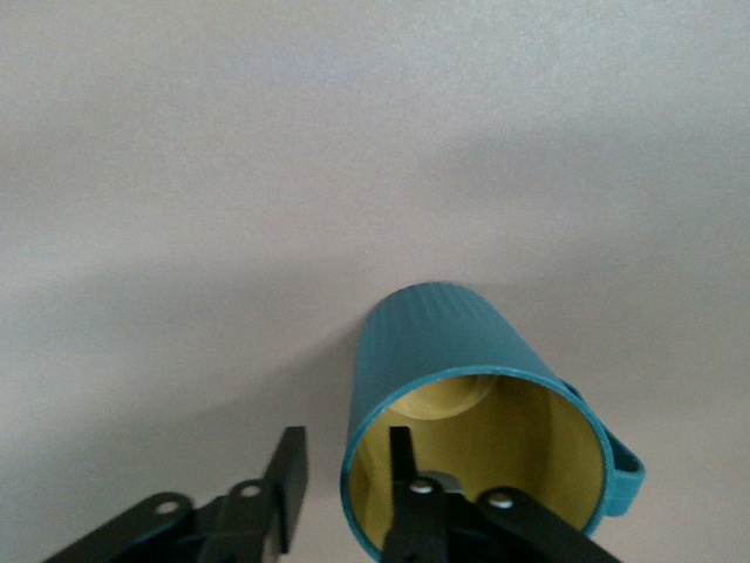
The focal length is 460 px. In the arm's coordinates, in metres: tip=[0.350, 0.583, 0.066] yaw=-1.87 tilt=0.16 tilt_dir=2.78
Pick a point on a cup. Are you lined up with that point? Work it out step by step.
Cup: pixel (452, 363)
Where the gripper would land: (348, 448)
Gap right in the image ≈ 0.033 m
Gap up in the image ≈ 0.043 m
Image right, in the arm's axes = (cos(yaw), sin(yaw)) = (cos(-1.87), sin(-1.87)) = (-0.295, -0.956)
Image up, in the arm's axes = (-sin(yaw), cos(yaw)) = (0.956, -0.295)
Move = gap right · image right + gap up · image up = 0.033 · (-0.295, -0.956) + 0.043 · (0.956, -0.295) = (0.031, -0.044) m
Target = tip + move = (0.350, 0.583) + (0.031, -0.044) = (0.381, 0.539) m
Distance to move = √(0.031² + (-0.044)²) = 0.054 m
Lined up (within 0.02 m)? 0.054 ≥ 0.02, so no
